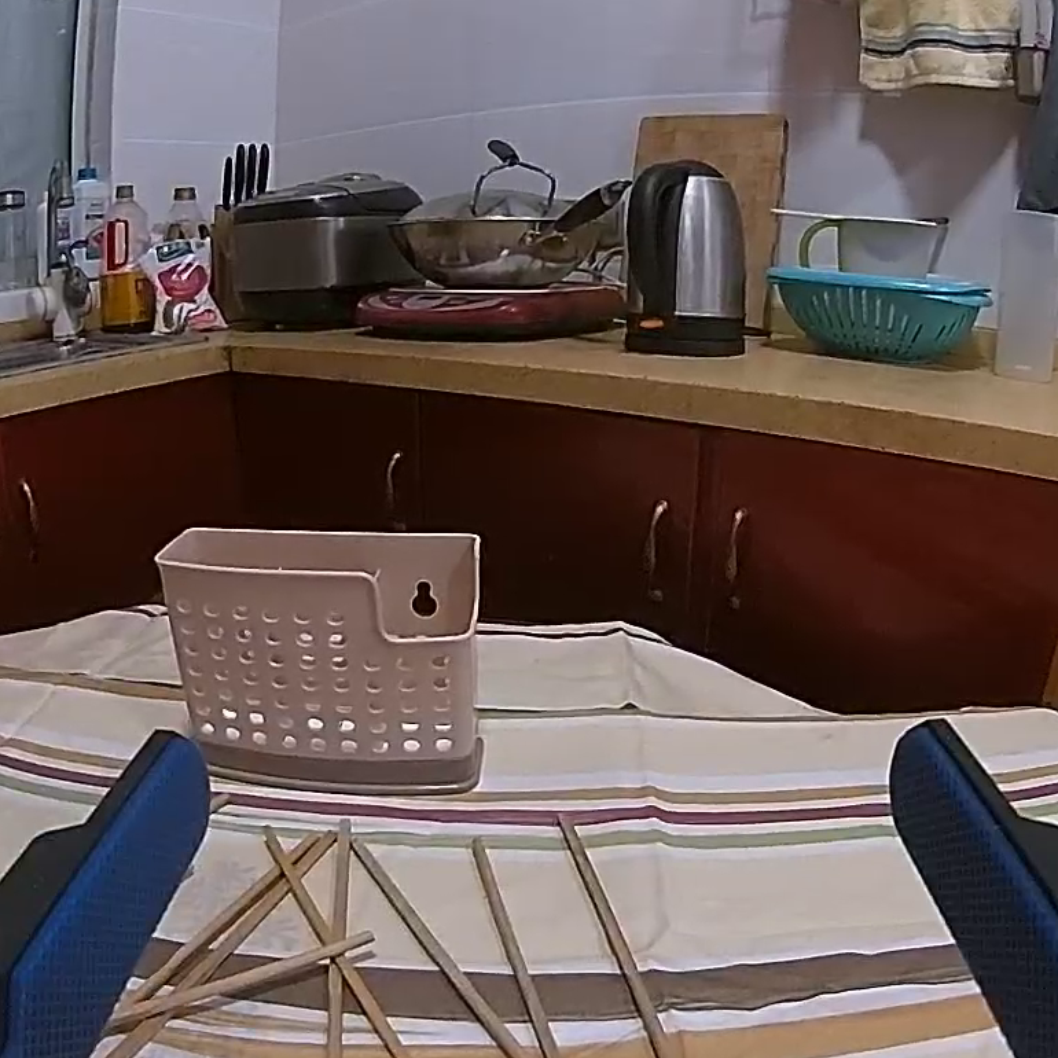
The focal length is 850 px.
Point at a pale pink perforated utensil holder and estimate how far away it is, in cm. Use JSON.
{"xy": [323, 653], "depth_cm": 45.6}
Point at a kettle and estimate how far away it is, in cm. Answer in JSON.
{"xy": [682, 212], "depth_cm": 91.5}
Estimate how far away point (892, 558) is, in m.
0.730
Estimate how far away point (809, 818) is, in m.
0.459
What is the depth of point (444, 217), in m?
1.118
